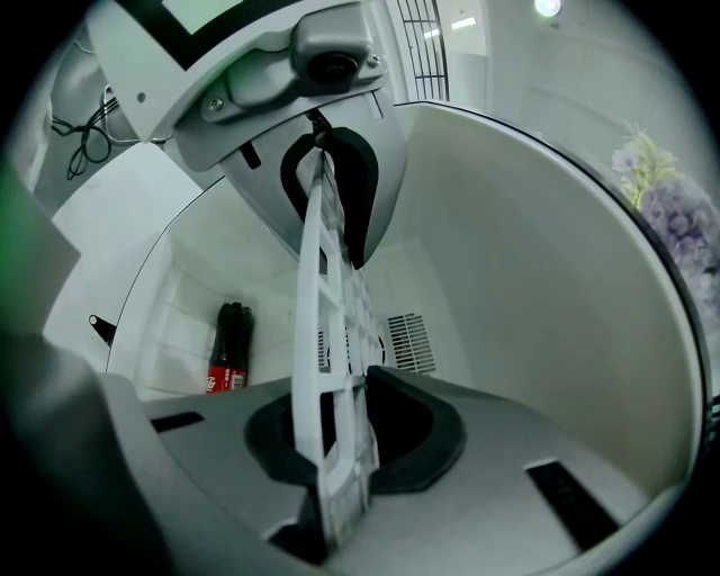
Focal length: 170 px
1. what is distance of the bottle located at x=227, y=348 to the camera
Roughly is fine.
22 cm.
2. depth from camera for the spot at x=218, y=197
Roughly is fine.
It's about 17 cm away.
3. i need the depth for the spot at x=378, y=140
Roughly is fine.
Depth: 7 cm.
